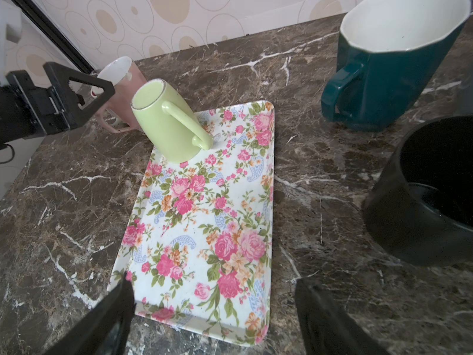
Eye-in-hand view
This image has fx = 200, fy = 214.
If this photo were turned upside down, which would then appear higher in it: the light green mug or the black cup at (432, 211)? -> the black cup
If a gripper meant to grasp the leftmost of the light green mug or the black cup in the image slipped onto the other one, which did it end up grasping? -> the black cup
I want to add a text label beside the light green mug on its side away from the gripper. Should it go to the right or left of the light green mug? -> left
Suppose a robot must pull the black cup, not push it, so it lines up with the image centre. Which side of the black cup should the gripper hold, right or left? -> left
